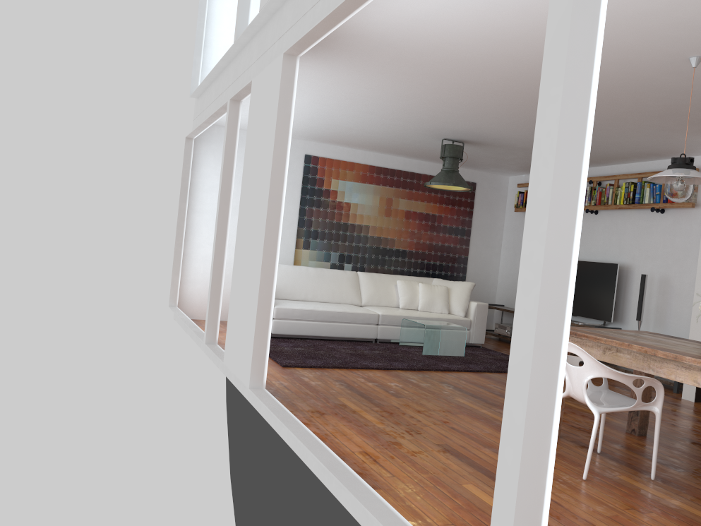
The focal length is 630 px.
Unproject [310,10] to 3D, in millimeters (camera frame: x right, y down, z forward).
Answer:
(-242, -1518, 3764)

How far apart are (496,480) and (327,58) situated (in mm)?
3777

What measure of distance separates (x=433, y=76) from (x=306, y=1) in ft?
4.55

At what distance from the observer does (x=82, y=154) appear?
8.50 m

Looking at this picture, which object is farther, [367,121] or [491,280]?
[491,280]

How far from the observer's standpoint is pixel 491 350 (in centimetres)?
794

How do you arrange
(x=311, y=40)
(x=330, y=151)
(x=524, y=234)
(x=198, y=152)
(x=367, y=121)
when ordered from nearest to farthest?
(x=524, y=234) → (x=311, y=40) → (x=367, y=121) → (x=198, y=152) → (x=330, y=151)

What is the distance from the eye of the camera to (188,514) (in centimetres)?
778

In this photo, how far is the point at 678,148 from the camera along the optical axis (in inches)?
257

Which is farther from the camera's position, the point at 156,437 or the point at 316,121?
the point at 156,437

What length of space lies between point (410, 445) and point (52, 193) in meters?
6.55

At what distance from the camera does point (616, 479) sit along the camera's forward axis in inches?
135

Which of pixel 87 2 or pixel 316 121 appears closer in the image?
pixel 316 121

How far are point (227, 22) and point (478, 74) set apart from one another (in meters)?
4.45

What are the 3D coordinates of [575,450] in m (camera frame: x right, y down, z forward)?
(1.40, 1.17, 3.90)

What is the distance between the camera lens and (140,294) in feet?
29.2

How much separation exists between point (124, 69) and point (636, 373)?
745cm

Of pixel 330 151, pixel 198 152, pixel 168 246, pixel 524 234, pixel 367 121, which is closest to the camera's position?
pixel 524 234

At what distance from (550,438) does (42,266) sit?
25.9ft

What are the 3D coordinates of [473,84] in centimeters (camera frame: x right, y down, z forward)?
(98, -142, 498)

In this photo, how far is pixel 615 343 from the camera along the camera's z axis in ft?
11.9

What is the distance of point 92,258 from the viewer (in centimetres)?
858

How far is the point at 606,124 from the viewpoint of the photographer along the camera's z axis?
582cm
